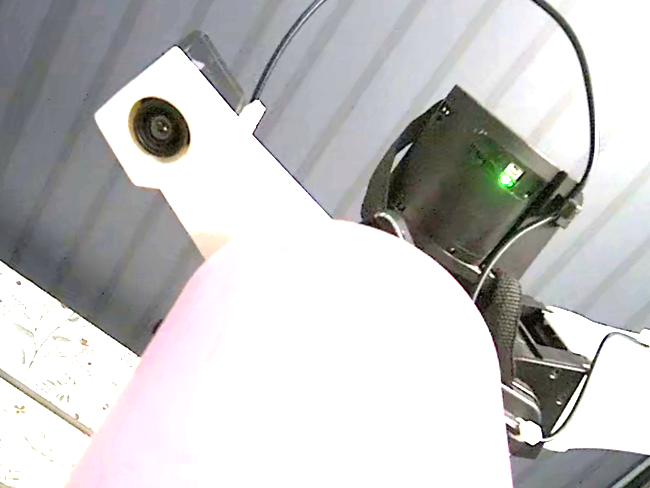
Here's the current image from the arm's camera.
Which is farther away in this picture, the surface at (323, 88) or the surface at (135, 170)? the surface at (323, 88)
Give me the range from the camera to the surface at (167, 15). 0.621 m
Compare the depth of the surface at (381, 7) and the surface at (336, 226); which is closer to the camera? the surface at (336, 226)
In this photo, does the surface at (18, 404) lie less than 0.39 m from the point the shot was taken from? no
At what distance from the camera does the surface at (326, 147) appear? 0.658 m
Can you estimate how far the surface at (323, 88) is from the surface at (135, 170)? 0.457 m
